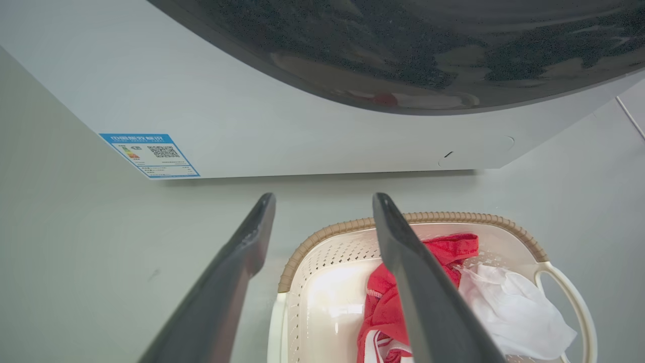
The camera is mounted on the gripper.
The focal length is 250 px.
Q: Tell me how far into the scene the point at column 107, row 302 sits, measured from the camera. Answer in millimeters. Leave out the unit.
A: 297
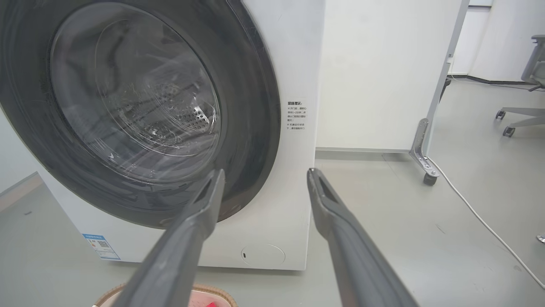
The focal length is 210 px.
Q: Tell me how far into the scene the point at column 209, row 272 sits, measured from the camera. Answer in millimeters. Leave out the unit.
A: 616
